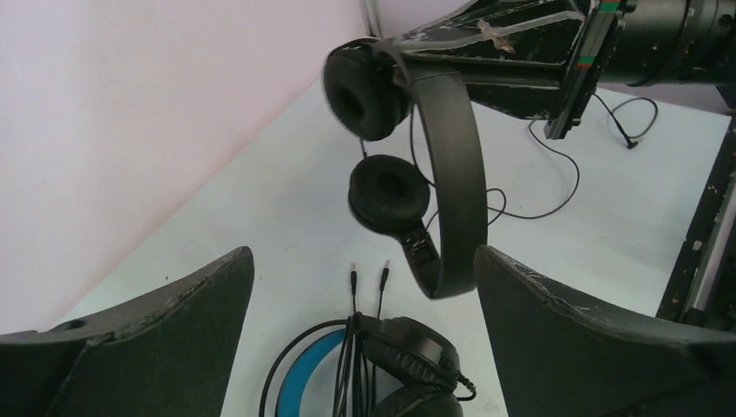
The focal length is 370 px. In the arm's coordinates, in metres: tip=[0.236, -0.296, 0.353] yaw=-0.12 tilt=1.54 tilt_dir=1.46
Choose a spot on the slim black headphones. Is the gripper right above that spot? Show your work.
Slim black headphones: pixel (371, 103)
Spot straight below the gripper: (425, 390)
Error right in the picture ≈ -0.002 m
Error up in the picture ≈ 0.131 m
Picture right, in the arm's axes = (cos(yaw), sin(yaw)) = (cos(-0.12), sin(-0.12)) = (0.993, -0.120)
Picture up, in the arm's axes = (-sin(yaw), cos(yaw)) = (0.120, 0.993)
Move = error right × picture right + error up × picture up = -0.002 × (0.993, -0.120) + 0.131 × (0.120, 0.993) = (0.014, 0.130) m
Goal = tip + move = (0.236, -0.296) + (0.014, 0.130) = (0.250, -0.166) m
Length of the move = √(0.014² + 0.130²) = 0.131 m
Lined up (within 0.02 m)? 0.131 ≥ 0.02, so no
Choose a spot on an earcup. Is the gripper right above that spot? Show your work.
Earcup: pixel (390, 187)
Spot straight below the gripper: (425, 390)
Error right in the picture ≈ -0.002 m
Error up in the picture ≈ 0.118 m
Picture right, in the arm's axes = (cos(yaw), sin(yaw)) = (cos(-0.12), sin(-0.12)) = (0.993, -0.120)
Picture up, in the arm's axes = (-sin(yaw), cos(yaw)) = (0.120, 0.993)
Move = error right × picture right + error up × picture up = -0.002 × (0.993, -0.120) + 0.118 × (0.120, 0.993) = (0.012, 0.117) m
Goal = tip + move = (0.236, -0.296) + (0.012, 0.117) = (0.248, -0.179) m
Length of the move = √(0.012² + 0.117²) = 0.118 m
Lined up (within 0.02 m)? 0.118 ≥ 0.02, so no
